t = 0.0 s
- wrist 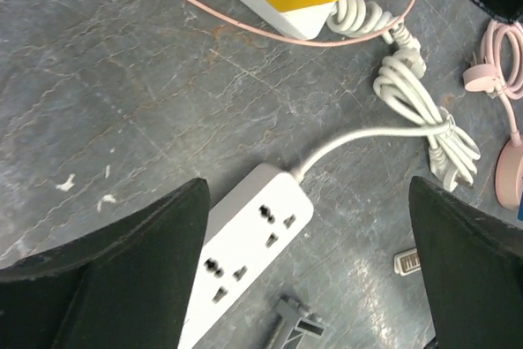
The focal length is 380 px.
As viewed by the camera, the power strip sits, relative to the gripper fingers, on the left.
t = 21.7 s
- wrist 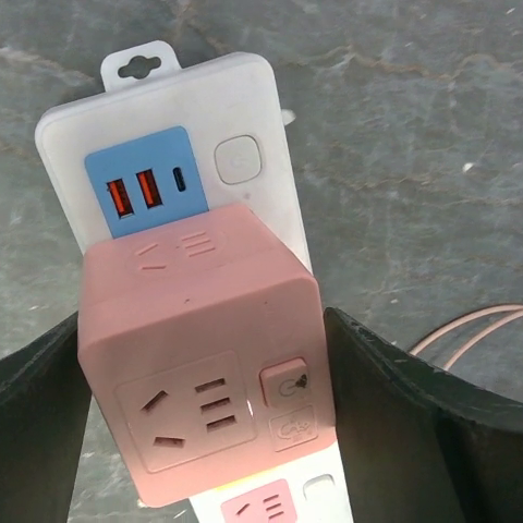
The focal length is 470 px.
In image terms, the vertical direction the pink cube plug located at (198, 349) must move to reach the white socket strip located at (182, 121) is up.
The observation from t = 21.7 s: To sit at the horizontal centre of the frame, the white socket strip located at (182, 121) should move right.
